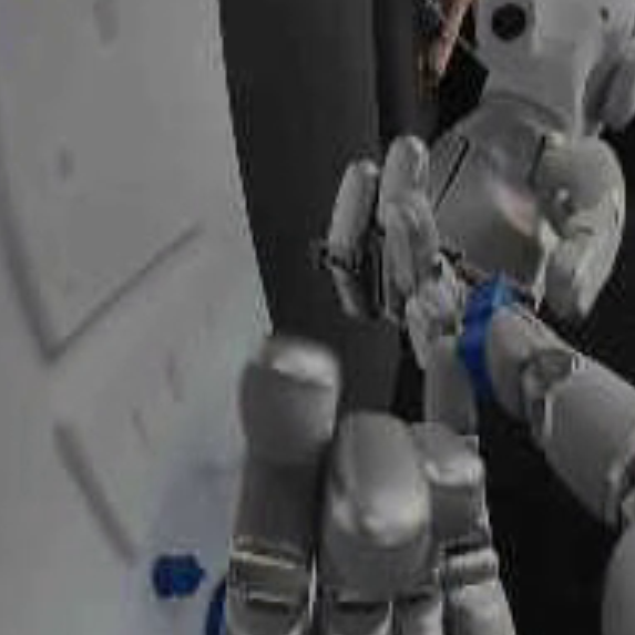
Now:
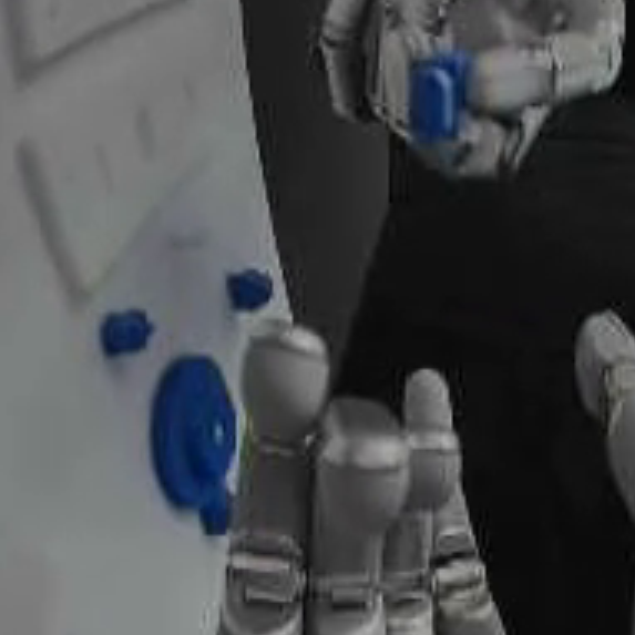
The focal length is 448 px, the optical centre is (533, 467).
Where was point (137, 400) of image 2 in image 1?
out of view
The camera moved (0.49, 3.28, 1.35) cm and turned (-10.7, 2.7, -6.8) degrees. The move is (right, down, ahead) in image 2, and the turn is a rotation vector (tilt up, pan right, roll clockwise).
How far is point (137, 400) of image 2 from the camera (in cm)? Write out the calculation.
Match in image 1: out of view, so can't triangulate
Depth ≈ 14.6 cm
